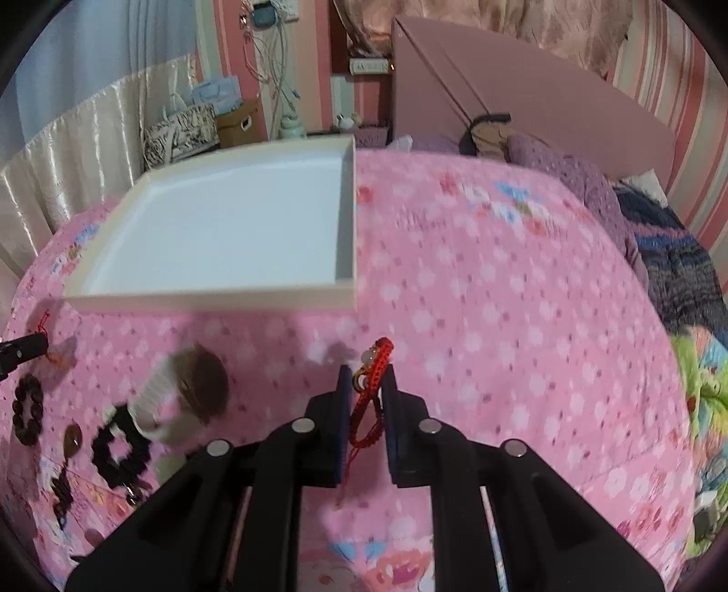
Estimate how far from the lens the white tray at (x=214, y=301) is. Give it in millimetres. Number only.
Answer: 185
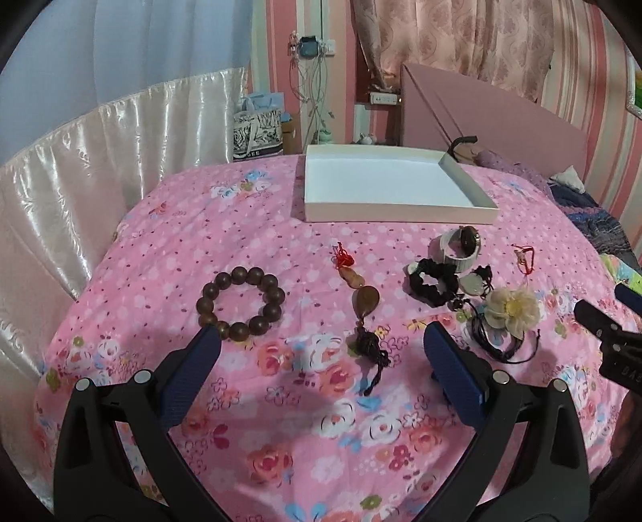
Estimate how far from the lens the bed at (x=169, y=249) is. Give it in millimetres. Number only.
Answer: 304
